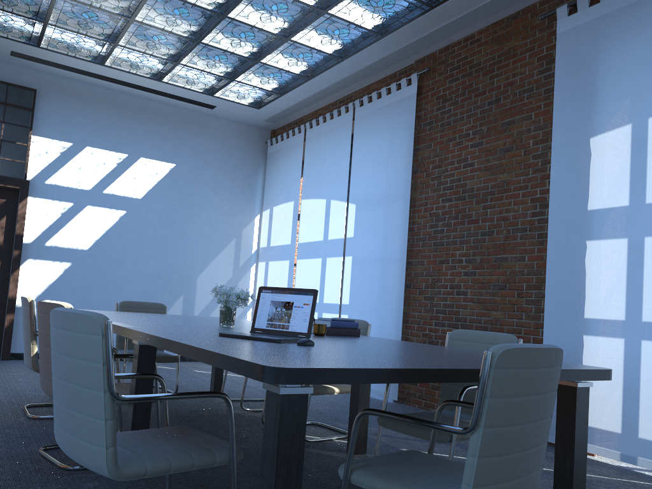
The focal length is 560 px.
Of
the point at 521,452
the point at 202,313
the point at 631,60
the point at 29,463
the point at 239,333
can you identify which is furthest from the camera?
the point at 202,313

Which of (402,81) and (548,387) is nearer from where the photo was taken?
(548,387)

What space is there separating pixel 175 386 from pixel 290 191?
3701mm

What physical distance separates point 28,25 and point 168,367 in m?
4.63

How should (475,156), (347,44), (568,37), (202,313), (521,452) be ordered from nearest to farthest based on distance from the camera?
(521,452)
(568,37)
(475,156)
(347,44)
(202,313)

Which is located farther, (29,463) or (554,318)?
(554,318)

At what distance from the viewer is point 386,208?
675 cm

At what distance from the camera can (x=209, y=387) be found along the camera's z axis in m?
6.44

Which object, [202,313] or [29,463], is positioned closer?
[29,463]

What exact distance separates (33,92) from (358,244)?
16.3 ft

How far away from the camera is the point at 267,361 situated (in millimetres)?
1792

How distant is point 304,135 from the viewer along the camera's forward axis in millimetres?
8850

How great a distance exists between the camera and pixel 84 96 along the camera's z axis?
8.17 m

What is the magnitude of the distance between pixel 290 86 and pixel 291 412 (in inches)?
265

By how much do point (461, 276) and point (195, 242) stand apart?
4803 millimetres

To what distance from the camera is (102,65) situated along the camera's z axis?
753 cm

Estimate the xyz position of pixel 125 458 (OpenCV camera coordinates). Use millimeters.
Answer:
(-725, 689, 2035)

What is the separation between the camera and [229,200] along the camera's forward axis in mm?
9362

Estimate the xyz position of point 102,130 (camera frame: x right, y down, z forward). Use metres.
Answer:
(-3.29, -2.00, 8.29)

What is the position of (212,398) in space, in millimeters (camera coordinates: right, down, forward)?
(-1150, 1335, 5711)

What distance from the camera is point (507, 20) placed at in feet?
18.3

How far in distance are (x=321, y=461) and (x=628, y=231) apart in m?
2.84

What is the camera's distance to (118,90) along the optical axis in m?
8.39
